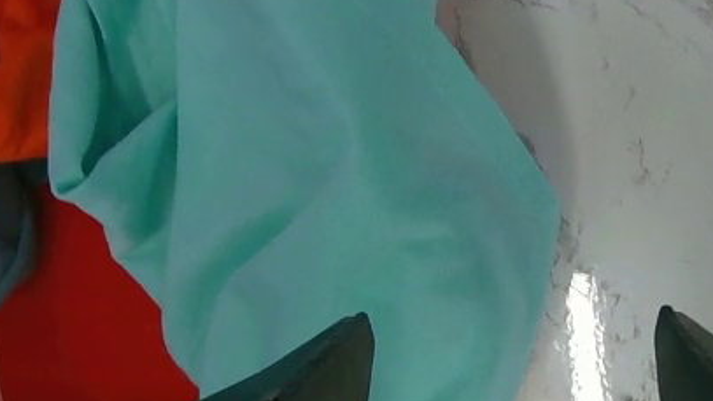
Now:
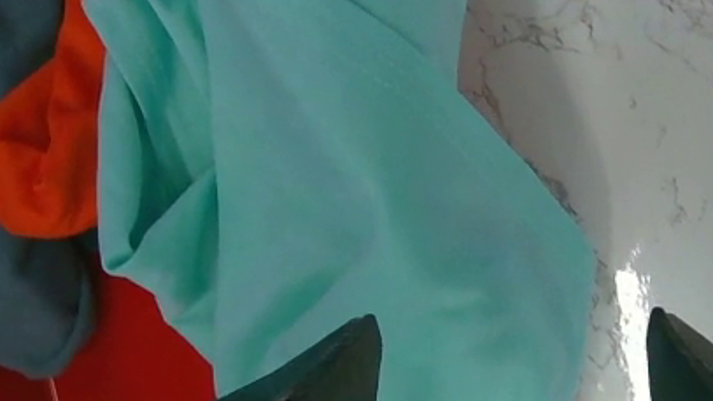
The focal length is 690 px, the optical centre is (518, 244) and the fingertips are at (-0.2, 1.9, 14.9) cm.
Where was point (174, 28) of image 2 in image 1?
out of view
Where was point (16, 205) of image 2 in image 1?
out of view
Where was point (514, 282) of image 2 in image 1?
[480, 223]
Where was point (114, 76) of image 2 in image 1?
out of view
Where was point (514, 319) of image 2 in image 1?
[477, 259]
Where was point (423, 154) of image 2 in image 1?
[399, 83]
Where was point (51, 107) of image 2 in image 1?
[2, 24]
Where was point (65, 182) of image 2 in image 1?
[13, 104]
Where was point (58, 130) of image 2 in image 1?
[8, 48]
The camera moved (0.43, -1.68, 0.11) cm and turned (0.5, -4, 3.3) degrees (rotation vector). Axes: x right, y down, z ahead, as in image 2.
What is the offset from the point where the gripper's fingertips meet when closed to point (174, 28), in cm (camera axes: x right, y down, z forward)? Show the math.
In image 1: out of view, so can't triangulate
Estimated depth ≈ 26.5 cm
Right of the camera ≈ -13.4 cm
Down from the camera ≈ -8.4 cm
From the fingertips = (right, down, depth) - fingertips = (-13.4, -8.4, 26.5) - (-0.2, 1.9, 14.9) = (-13.2, -10.3, 11.6) cm
Would the fingertips close on that exact spot? no
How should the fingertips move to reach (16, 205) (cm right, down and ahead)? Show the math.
In image 1: out of view, so can't triangulate
Estimated depth ≈ 27.8 cm
Right of the camera ≈ -20.5 cm
Down from the camera ≈ -1.6 cm
From the fingertips = (right, down, depth) - fingertips = (-20.5, -1.6, 27.8) - (-0.2, 1.9, 14.9) = (-20.3, -3.5, 12.9) cm
Would the fingertips close on that exact spot? no
